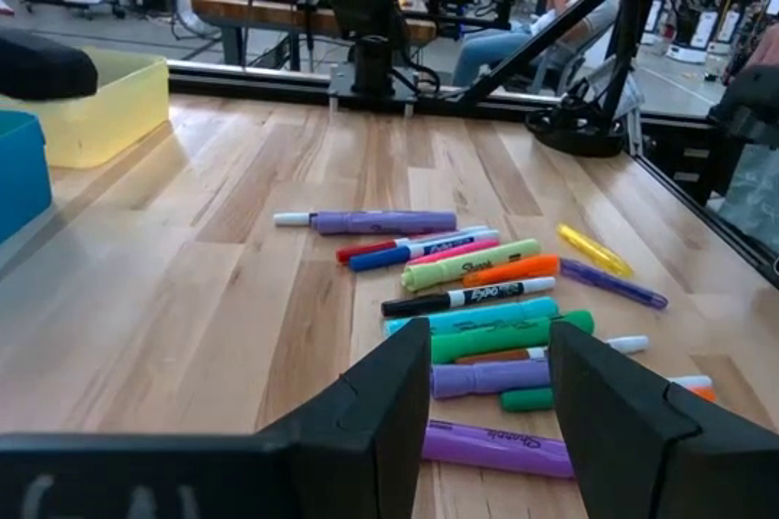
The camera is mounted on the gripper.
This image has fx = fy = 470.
Are the gripper and the orange marker at (x=537, y=265) aligned to within 50 mm?
[A] Yes
[B] No
Answer:
B
The blue bin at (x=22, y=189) or the yellow marker at (x=592, y=250): which one is nearer the fingertips?
[A] the yellow marker
[B] the blue bin
Answer:
A
The orange marker at (x=537, y=265) — how far ahead of the fingertips along the approach axis?
[A] 1555 mm
[B] 474 mm
[C] 859 mm
[D] 262 mm
Answer:
D
how far till the fingertips are even with the purple marker at (x=458, y=444)
[A] 164 mm
[B] 88 mm
Answer:
B
Tell me how to nudge the arm so it's aiming right at the purple marker at (x=458, y=444).
[A] left by 9 mm, then down by 106 mm
[B] left by 9 mm, then up by 106 mm
Answer:
A
